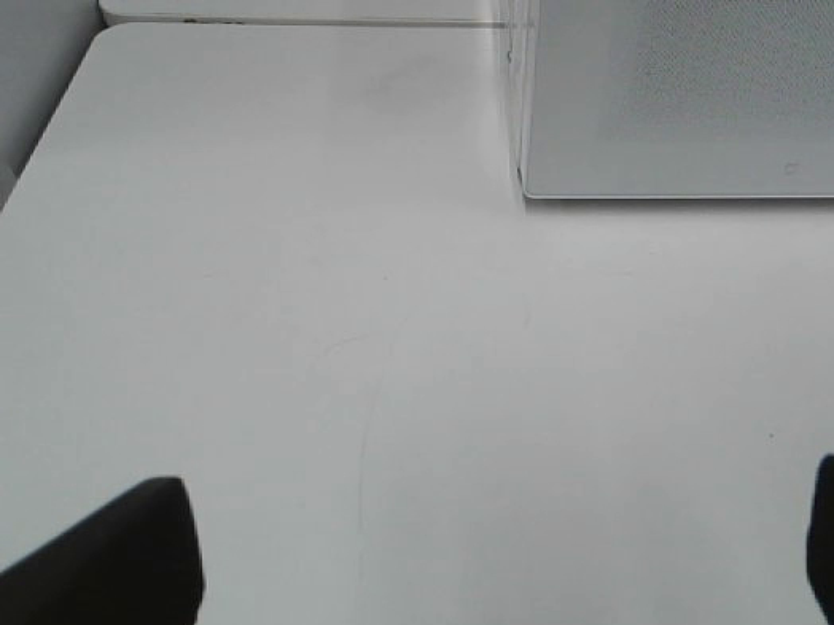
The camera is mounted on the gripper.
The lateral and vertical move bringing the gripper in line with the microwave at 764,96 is 15.9 centimetres right and 4.5 centimetres up.
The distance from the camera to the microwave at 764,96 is 47.1 centimetres.
